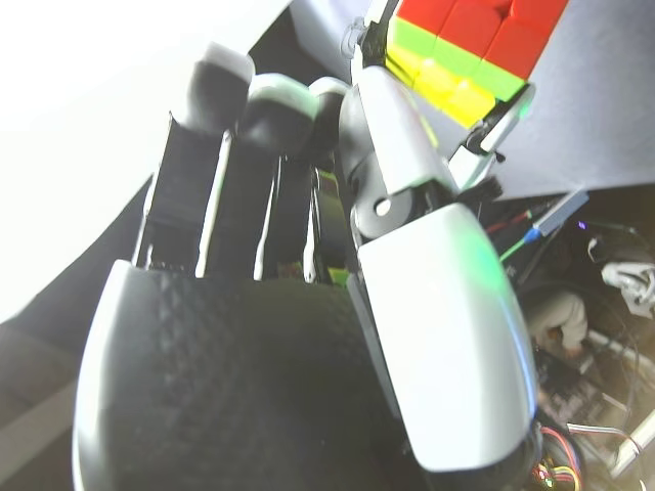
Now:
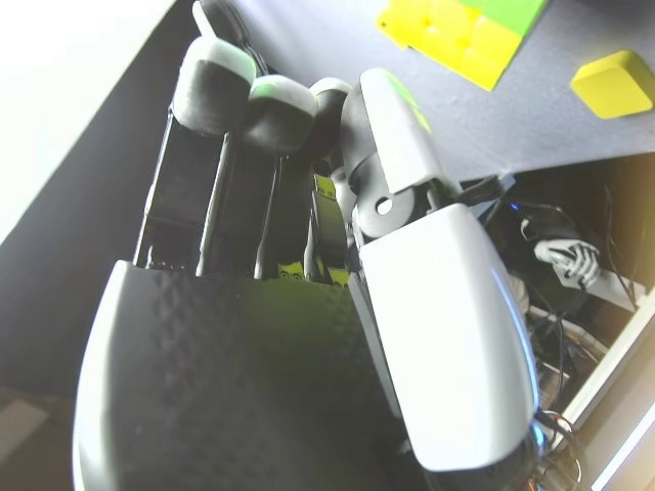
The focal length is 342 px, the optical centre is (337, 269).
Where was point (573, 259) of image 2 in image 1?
[645, 284]
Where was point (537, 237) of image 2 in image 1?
[606, 259]
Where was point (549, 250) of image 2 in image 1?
[618, 273]
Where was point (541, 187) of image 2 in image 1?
[614, 206]
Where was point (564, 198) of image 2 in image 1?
[639, 219]
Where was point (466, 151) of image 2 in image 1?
[536, 165]
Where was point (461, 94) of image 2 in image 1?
[536, 109]
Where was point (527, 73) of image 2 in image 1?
[609, 91]
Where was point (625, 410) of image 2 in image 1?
out of view
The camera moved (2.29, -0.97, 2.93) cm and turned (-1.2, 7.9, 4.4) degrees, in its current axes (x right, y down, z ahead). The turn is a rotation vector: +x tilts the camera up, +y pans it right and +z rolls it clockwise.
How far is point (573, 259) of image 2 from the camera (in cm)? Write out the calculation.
In image 1: (645, 284)
Lens distortion: too large to triangulate
Depth by eye ≈ 125.7 cm
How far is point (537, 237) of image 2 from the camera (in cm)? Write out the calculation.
In image 1: (606, 259)
Lens distortion: small
With the camera's turn undone = (606, 259) rotated by (1.2, -7.9, -4.4) degrees = (535, 236)
Shift in x = 535 - 537 = -2 px, too small to triangulate
Depth by eye ≈ 143.5 cm
